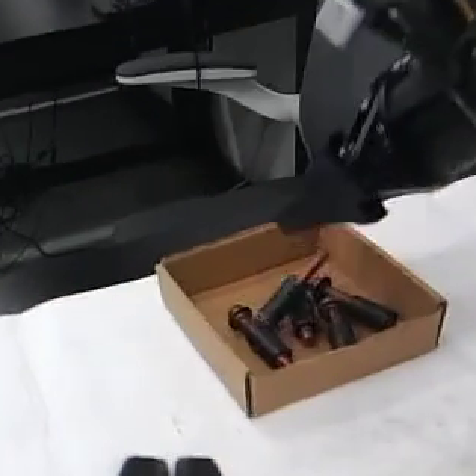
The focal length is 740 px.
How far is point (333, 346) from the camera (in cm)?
52.9
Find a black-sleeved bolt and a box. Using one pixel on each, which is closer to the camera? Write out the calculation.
Black-sleeved bolt: at (262, 339), depth ≈ 53.6 cm
Box: at (242, 268), depth ≈ 61.3 cm
Comparison: 53.6 < 61.3
Answer: black-sleeved bolt
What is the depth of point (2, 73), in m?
1.303
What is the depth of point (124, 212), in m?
2.226
